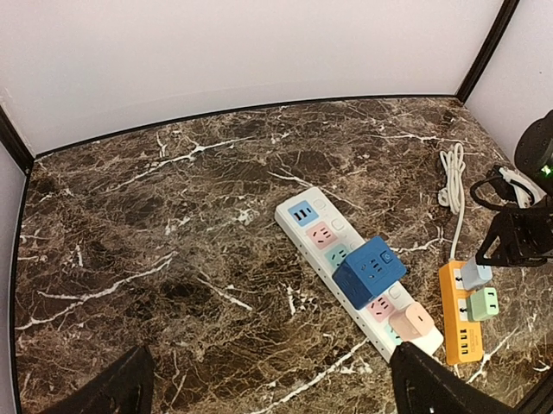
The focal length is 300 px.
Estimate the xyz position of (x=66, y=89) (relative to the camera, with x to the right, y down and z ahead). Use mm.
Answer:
(-373, -219, 428)

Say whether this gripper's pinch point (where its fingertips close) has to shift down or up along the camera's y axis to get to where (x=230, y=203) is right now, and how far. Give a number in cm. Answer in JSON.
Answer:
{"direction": "up", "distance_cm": 6.1}

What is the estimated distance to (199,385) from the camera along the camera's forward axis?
0.31 meters

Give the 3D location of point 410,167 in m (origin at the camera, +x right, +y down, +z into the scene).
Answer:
(0.278, -0.079, 0.535)

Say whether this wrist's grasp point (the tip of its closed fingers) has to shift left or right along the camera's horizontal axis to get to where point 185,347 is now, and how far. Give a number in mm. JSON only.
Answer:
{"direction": "left", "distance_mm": 108}

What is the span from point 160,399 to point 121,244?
0.23 metres

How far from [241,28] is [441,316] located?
22.83 inches

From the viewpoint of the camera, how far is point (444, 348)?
348 millimetres

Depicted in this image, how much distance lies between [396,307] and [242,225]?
0.812 ft

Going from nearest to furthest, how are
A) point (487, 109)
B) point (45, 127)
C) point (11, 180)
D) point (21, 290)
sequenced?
point (21, 290)
point (11, 180)
point (45, 127)
point (487, 109)

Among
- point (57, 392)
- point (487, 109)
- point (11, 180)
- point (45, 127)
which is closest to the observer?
point (57, 392)

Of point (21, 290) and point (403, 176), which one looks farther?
point (403, 176)

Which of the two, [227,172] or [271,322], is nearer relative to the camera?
[271,322]

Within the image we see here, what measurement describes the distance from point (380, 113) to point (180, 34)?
455mm

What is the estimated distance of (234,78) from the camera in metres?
0.54

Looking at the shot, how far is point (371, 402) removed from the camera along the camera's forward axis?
308 millimetres

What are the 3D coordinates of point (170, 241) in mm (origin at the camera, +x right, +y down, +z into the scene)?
(-143, 49, 413)

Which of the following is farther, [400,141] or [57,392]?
[400,141]

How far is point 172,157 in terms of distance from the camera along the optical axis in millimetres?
499

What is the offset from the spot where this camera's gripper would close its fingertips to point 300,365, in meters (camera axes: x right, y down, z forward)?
(0.036, 0.143, 0.242)

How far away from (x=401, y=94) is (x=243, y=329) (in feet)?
2.30

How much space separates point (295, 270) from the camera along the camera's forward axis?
1.329 feet

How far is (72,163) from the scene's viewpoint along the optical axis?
478 mm

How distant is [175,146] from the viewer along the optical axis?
515mm

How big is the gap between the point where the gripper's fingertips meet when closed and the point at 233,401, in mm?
280

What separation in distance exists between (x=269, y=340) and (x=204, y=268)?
0.13m

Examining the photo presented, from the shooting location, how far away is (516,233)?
0.807 feet
